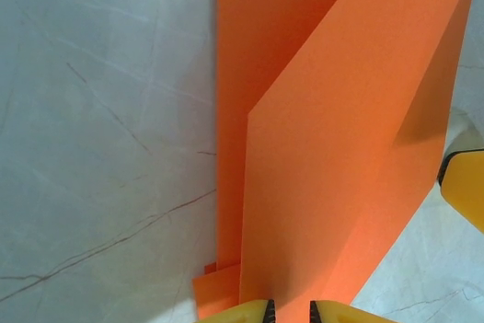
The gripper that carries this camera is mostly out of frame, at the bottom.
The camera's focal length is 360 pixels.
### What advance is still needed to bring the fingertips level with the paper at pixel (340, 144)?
3.1cm

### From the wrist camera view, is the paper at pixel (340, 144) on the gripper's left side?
no

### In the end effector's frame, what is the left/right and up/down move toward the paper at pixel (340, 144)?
right by 1.4cm and up by 3.6cm

